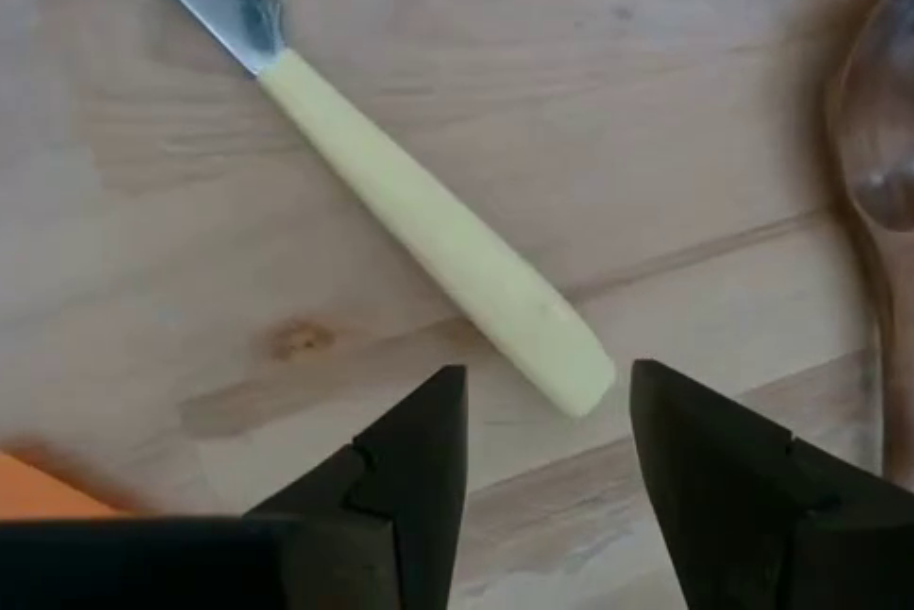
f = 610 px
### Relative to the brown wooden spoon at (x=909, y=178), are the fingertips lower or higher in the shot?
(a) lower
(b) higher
a

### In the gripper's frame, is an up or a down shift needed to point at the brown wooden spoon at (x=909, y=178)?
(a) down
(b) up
b

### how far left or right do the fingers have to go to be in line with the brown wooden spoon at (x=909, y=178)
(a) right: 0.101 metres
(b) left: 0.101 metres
a

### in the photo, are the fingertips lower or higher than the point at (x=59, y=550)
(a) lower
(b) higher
b

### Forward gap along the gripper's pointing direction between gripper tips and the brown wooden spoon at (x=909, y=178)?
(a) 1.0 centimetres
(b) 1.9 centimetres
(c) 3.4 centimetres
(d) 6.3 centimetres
d

